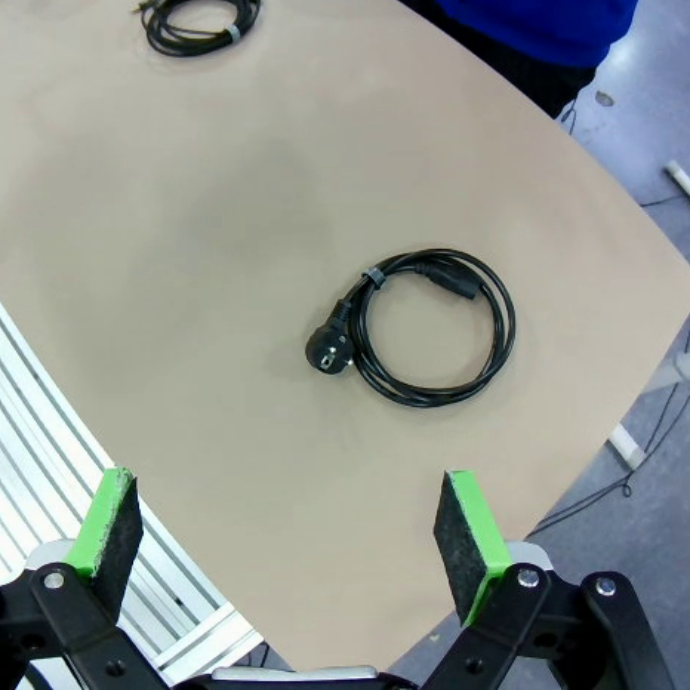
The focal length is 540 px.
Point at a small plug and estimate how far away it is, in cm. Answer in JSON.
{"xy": [330, 348], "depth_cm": 43.4}
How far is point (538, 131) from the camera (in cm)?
52.6
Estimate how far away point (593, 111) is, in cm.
158.4
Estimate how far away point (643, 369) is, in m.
0.46
